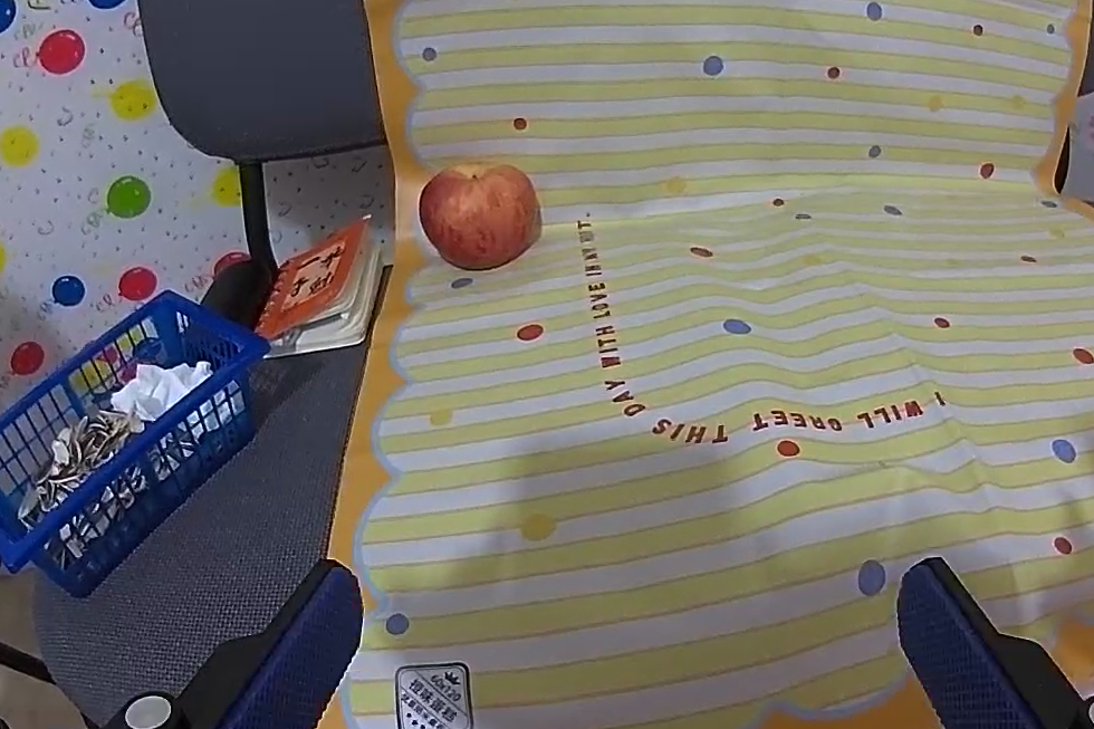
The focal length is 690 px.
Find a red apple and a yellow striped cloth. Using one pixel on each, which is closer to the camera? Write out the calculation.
Red apple: pixel (480, 210), depth: about 41.7 cm
Yellow striped cloth: pixel (808, 341), depth: about 36.4 cm
Depths: 36.4 < 41.7
Answer: yellow striped cloth
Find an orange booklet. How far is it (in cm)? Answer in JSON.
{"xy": [313, 286], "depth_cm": 40.9}
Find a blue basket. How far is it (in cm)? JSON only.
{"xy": [102, 523], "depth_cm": 24.6}
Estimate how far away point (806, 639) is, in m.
0.245
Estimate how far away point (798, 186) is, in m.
0.513
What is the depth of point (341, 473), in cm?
31.5
